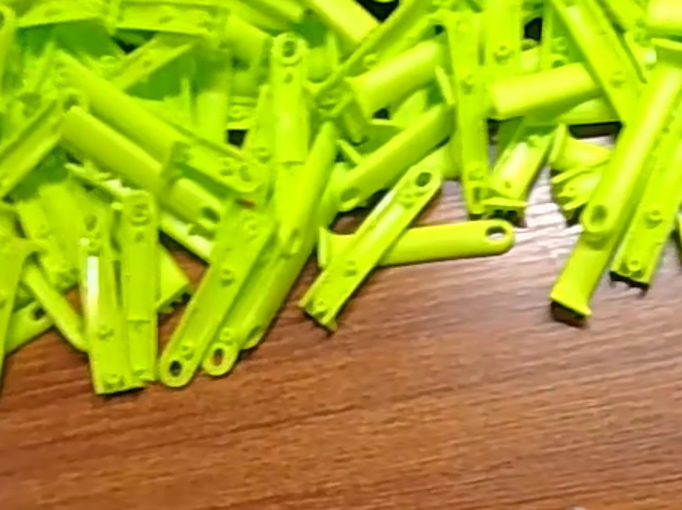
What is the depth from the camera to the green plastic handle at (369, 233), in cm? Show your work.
Opposite edges: (435, 155), (311, 318)
True size parallel to the image plane ≈ 8.1 cm
Apparent size = √((435 − 311)² + (318 − 155)²) = 205 px
Focal length ≈ 850 px
Depth = focal length × true size ÷ apparent size = 850 × 8.1 ÷ 205 = 33.6 cm
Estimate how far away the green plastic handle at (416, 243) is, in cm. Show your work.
Opposite edges: (317, 250), (515, 238)
True size parallel to the image plane ≈ 7.9 cm
Apparent size = √((515 − 317)² + (250 − 238)²) = 198 px
Depth = focal length × true size ÷ apparent size = 850 × 7.9 ÷ 198 = 33.9 cm
